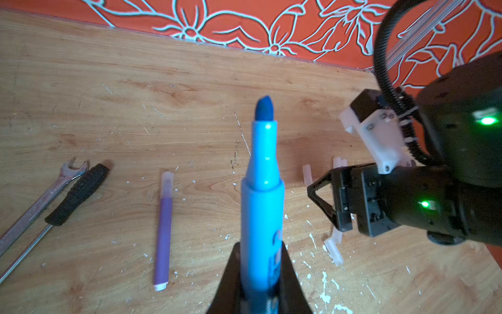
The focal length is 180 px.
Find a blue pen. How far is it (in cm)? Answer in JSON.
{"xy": [253, 202], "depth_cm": 5.5}
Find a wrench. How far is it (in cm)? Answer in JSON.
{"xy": [68, 173], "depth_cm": 22.5}
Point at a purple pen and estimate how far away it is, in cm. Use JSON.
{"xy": [161, 278], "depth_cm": 20.3}
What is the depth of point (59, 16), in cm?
34.5
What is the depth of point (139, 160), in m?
0.264
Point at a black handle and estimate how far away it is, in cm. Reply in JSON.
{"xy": [91, 180], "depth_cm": 22.0}
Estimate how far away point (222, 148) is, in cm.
31.8
